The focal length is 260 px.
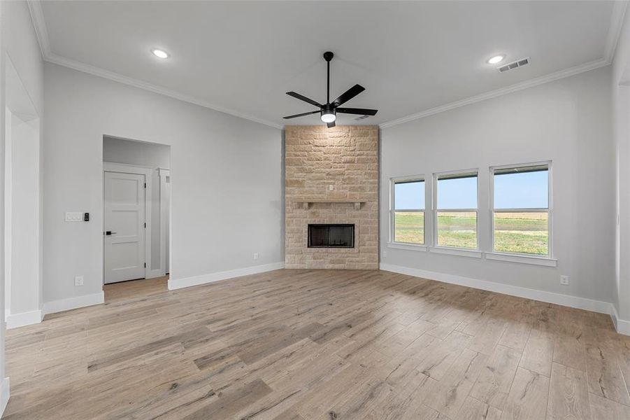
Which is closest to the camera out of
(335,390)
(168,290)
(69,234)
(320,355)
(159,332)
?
(335,390)

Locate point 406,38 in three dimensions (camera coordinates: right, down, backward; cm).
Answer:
(101, -190, -286)

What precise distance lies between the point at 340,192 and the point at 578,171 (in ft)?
12.1

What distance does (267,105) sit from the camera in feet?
15.2

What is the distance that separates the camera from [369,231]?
18.4 feet

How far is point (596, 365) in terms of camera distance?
214 centimetres

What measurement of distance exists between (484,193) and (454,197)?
1.65ft

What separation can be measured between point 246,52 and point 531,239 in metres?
4.76

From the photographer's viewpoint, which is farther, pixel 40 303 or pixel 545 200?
pixel 545 200

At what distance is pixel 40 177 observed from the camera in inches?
119

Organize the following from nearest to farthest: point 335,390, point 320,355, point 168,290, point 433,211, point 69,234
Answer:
point 335,390, point 320,355, point 69,234, point 168,290, point 433,211

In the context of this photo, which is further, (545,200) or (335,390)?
(545,200)

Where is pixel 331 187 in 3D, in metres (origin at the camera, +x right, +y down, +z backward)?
(0.35, -0.50, -5.64)

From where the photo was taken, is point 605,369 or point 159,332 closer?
point 605,369

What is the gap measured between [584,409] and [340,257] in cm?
413

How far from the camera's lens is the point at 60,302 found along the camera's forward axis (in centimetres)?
324

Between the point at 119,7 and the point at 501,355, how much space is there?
4737mm

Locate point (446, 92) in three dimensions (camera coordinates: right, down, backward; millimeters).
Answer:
(2095, -1877, -4109)

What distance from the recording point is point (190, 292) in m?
3.97

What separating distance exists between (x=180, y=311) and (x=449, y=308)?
11.3 feet

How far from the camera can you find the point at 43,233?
311 centimetres

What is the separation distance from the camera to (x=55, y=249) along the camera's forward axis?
10.6 feet

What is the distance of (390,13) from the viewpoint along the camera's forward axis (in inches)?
98.4
